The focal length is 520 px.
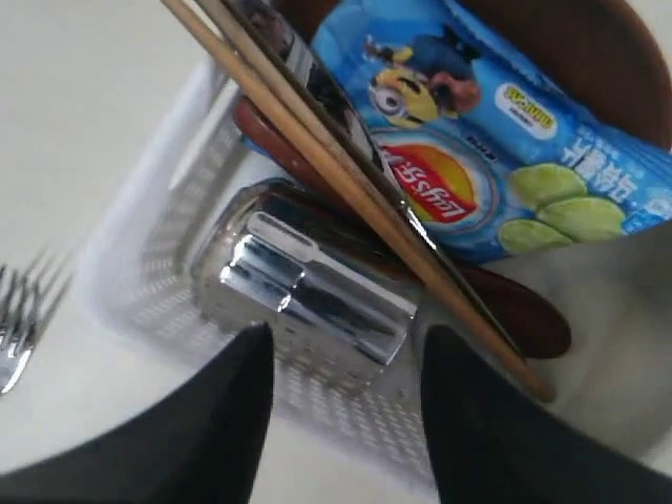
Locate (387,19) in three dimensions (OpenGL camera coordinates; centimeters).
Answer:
(1.5, 5.9, -14.5)

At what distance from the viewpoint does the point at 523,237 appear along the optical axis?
0.179 metres

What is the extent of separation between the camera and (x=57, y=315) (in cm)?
23.9

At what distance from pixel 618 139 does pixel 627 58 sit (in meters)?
0.023

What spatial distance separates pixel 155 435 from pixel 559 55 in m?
0.142

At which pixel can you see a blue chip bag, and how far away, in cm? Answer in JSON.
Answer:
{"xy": [473, 138], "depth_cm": 15.6}

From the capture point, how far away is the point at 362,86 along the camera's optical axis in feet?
0.542

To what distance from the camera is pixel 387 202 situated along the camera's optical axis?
7.18 inches

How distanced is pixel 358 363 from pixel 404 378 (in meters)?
0.067

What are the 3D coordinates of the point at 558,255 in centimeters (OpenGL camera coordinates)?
(10.7, -1.1, -25.1)

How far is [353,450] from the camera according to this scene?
173mm

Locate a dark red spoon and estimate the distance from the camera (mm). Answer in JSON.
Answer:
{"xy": [525, 309], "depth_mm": 218}

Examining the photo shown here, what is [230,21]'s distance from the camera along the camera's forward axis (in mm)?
147

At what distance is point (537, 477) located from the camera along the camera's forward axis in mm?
61

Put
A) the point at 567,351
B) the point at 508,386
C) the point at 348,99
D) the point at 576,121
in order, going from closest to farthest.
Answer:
the point at 508,386 → the point at 576,121 → the point at 348,99 → the point at 567,351

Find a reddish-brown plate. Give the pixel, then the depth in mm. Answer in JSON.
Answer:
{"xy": [588, 54], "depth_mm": 147}

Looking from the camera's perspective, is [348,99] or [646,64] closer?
[646,64]

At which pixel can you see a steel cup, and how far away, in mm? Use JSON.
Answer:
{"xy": [306, 285], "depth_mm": 189}

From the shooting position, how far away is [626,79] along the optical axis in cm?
14.8

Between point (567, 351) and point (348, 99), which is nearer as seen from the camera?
point (348, 99)

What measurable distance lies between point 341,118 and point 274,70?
31 millimetres
